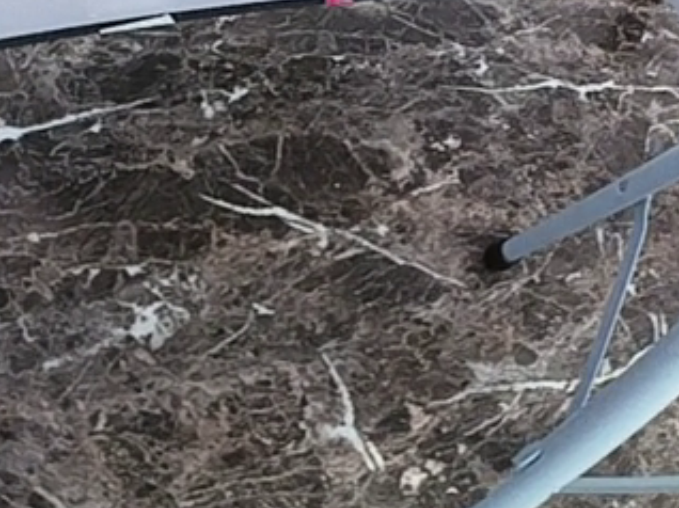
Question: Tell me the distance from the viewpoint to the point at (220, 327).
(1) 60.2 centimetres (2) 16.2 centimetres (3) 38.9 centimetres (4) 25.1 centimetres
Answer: (3)

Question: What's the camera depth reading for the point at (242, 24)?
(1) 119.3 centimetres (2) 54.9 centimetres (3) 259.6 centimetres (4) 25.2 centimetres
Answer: (2)

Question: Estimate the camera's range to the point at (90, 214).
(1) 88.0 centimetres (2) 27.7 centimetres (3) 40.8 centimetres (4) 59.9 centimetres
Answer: (3)

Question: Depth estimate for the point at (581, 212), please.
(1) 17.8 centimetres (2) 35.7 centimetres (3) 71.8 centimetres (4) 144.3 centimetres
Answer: (2)

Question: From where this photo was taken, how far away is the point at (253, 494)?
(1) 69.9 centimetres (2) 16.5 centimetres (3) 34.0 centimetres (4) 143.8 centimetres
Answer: (3)

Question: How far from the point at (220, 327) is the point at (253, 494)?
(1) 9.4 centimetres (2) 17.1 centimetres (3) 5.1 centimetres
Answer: (1)

